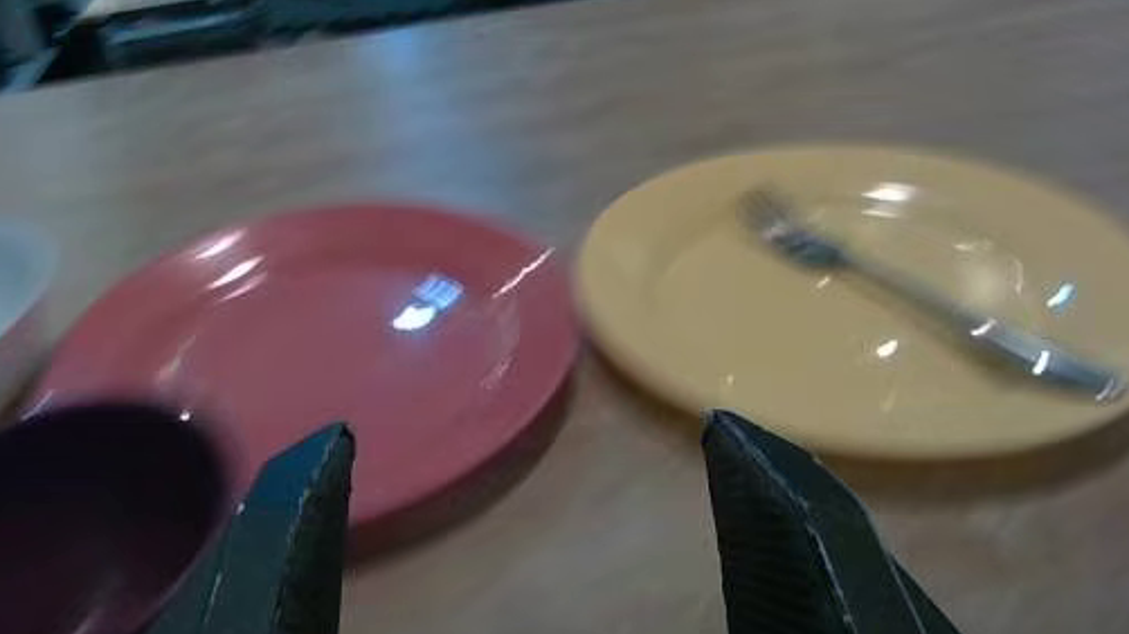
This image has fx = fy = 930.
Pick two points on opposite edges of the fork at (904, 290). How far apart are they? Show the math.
Actual size ≈ 15.2 cm
Edge pixels: (740, 204), (1113, 399)
Apparent size = √((1113 - 740)² + (399 - 204)²) = 421 px
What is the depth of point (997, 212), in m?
0.359
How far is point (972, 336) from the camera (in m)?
0.305
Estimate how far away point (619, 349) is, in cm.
31.4
